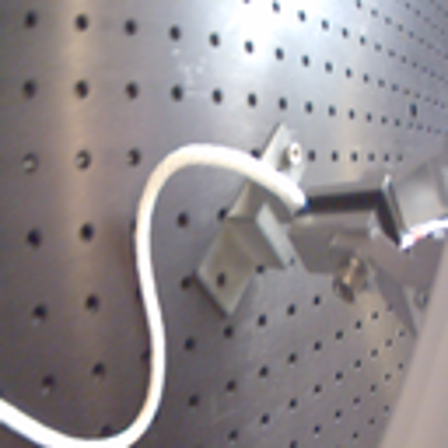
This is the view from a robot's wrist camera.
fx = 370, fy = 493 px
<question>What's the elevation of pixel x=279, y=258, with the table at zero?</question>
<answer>Its height is 0.028 meters.</answer>
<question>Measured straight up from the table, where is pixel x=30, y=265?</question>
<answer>Its height is 0.000 meters.</answer>
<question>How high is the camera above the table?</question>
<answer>It's 0.165 meters up.</answer>
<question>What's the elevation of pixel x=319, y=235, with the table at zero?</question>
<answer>It's 0.084 meters up.</answer>
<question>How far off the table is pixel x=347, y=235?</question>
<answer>It's 0.097 meters up.</answer>
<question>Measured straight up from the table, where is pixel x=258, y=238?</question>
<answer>It's 0.021 meters up.</answer>
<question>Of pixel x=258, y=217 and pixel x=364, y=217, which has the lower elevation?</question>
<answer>It's pixel x=258, y=217.</answer>
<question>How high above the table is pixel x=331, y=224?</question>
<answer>It's 0.090 meters up.</answer>
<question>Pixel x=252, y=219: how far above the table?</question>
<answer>It's 0.025 meters up.</answer>
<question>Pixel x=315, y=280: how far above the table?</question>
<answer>Its height is 0.000 meters.</answer>
